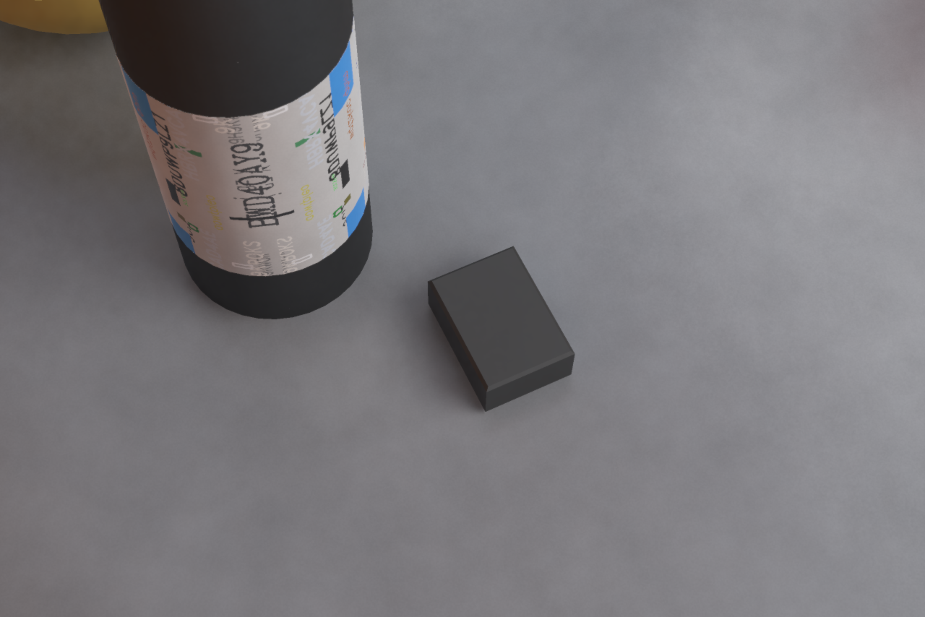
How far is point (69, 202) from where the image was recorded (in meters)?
0.675

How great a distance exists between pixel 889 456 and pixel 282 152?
289mm

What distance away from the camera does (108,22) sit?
19.49 inches

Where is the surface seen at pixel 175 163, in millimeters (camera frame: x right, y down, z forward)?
(-108, -55, 549)

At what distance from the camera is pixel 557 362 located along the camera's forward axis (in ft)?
2.019

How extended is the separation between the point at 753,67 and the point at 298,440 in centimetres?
29.1

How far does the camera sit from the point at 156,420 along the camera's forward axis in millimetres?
624

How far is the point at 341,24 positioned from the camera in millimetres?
510

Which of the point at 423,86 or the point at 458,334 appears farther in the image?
the point at 423,86

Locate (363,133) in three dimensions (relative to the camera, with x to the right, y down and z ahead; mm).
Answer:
(-41, -72, 593)

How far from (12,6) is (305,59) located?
21.0cm

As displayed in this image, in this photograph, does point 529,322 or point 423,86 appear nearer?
point 529,322

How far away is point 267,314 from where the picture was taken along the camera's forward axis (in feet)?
2.112

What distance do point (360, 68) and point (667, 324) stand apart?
0.199 metres

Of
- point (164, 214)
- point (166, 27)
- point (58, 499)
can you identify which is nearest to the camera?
point (166, 27)

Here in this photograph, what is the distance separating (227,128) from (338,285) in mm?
142

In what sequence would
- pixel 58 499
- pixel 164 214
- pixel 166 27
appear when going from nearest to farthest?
pixel 166 27
pixel 58 499
pixel 164 214

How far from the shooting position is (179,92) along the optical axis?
50.0 cm

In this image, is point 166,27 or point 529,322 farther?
point 529,322

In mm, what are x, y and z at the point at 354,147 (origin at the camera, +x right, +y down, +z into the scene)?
(-43, -64, 578)

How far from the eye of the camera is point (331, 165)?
0.565m

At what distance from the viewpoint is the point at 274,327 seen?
645 mm

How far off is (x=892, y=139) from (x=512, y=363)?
0.228m
